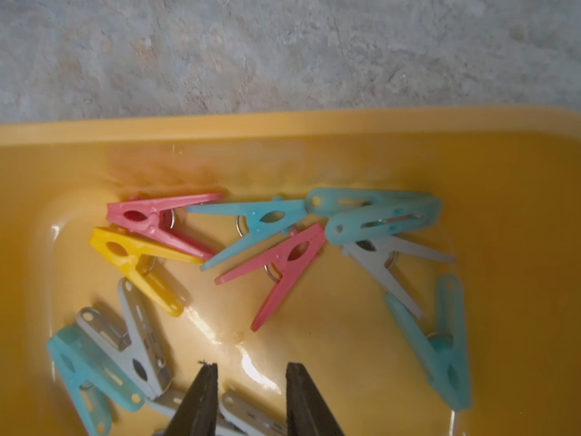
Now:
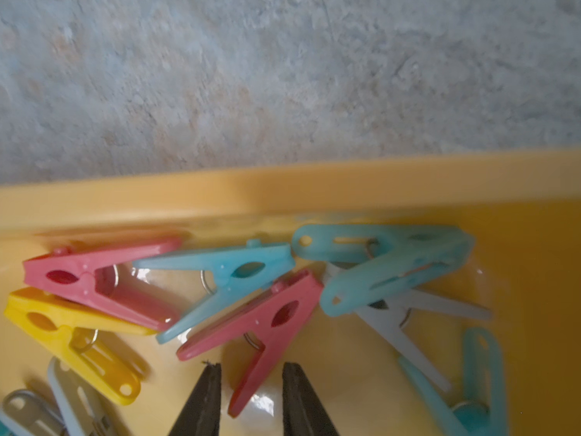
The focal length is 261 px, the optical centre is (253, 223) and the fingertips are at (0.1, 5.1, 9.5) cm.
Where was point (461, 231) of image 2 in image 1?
[433, 196]
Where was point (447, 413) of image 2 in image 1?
[422, 339]
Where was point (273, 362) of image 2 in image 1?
[287, 290]
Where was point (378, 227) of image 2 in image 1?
[371, 191]
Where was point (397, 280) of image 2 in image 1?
[381, 224]
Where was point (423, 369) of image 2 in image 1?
[404, 301]
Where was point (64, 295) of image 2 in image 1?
[135, 229]
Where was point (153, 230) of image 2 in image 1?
[203, 186]
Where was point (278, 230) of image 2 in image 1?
[296, 192]
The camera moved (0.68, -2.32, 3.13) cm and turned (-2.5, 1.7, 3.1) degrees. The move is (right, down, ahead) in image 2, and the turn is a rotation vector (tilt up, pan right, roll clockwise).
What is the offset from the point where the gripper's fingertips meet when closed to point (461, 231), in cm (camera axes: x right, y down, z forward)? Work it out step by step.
Same point in image 1: (433, 196)
Lens distortion: small
With the camera's turn undone = (433, 196) rotated by (2.5, -1.7, -3.1) degrees = (421, 176)
Shift in y = 176 − 231 = -55 px
Pixels from centre = 176 − 223 = -47 px
Depth = (focal length × move down − pixels from centre × move ahead) / shift = (261 × (-2.32) − (-47) × 3.13) / (-55) = (-605.52 − (-147.11)) / (-55) = -458.41 / (-55) = 8.3 cm
Right of the camera = (x − centre x) × depth / focal length = (461 − 253) × 8.3 / 261 = 6.6 cm
Down from the camera = (y − centre y) × depth / focal length = (231 − 223) × 8.3 / 261 = 0.3 cm
Offset = (right, down, depth) − fingertips = (6.6, 0.3, 8.3) − (0.1, 5.1, 9.5) = (6.5, -4.8, -1.2) cm
Is that point where the fingertips would close? no
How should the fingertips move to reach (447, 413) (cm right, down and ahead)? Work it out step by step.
Same point in image 1: (422, 339)
Lens distortion: small
With the camera's turn undone = (422, 339) rotated by (2.5, -1.7, -3.1) degrees = (414, 315)
Shift in y = 315 − 413 = -98 px
Pixels from centre = 315 − 223 = 92 px
Depth = (focal length × move down − pixels from centre × move ahead) / shift = (261 × (-2.32) − 92 × 3.13) / (-98) = (-605.52 − 287.96) / (-98) = -893.48 / (-98) = 9.1 cm
Right of the camera ≈ 6.8 cm
Down from the camera ≈ 6.2 cm
Offset = (right, down, depth) − fingertips = (6.8, 6.2, 9.1) − (0.1, 5.1, 9.5) = (6.7, 1.1, -0.4) cm
Is that point where the fingertips would close? no
